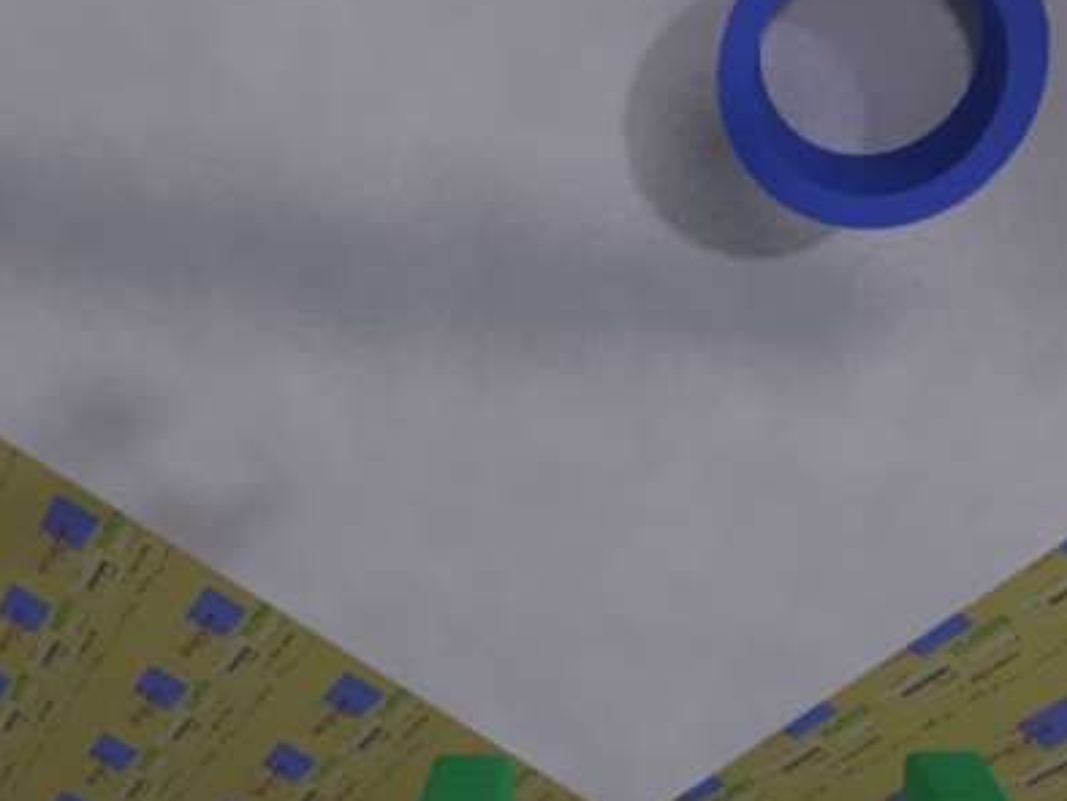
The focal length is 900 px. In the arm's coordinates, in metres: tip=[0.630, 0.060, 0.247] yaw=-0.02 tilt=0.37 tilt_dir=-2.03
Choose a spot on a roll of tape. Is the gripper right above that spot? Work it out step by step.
Roll of tape: pixel (946, 147)
Where the gripper would land: (783, 70)
Offset right in the image ≈ 0.056 m
Offset up in the image ≈ -0.018 m
Image right, in the arm's axes = (cos(yaw), sin(yaw)) = (cos(-0.02), sin(-0.02)) = (1.000, -0.020)
Image up, in the arm's axes = (-sin(yaw), cos(yaw)) = (0.020, 1.000)
Move = offset right · image right + offset up · image up = 0.056 · (1.000, -0.020) + (-0.018) · (0.020, 1.000) = (0.056, -0.019) m
New position = tip + move = (0.630, 0.060) + (0.056, -0.019) = (0.686, 0.041) m
Distance to move = √(0.056² + (-0.019)²) = 0.059 m
Lined up (within 0.02 m)? 0.059 ≥ 0.02, so no
